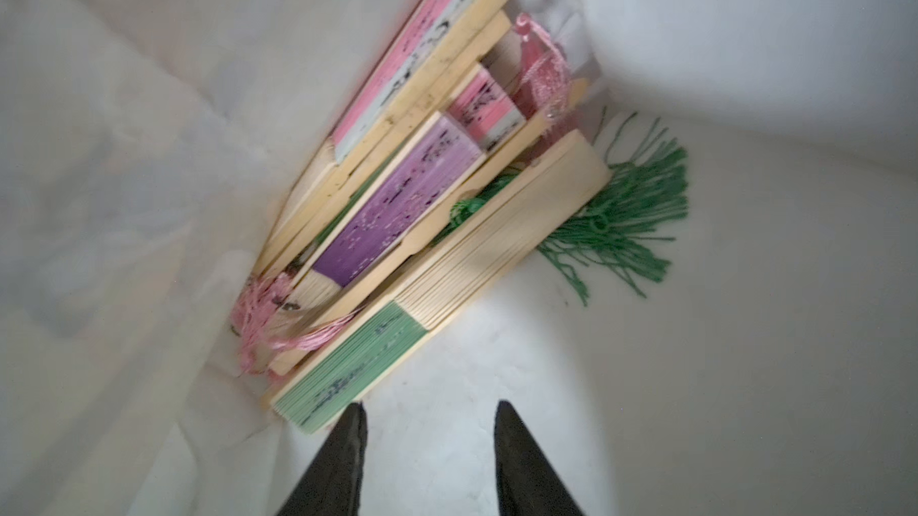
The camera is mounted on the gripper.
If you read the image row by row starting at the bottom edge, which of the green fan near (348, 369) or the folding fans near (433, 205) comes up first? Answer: The green fan
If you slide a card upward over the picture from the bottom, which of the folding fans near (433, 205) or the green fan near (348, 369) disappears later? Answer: The folding fans
